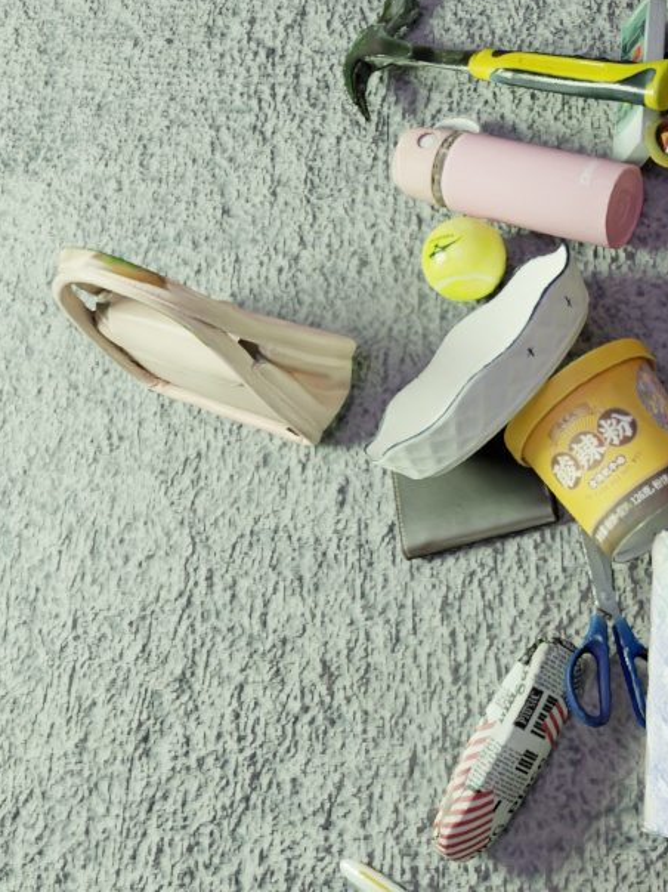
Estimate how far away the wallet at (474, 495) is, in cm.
100.9
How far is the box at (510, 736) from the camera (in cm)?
90.8
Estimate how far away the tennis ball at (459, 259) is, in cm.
104.9
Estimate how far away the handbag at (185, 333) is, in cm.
102.1
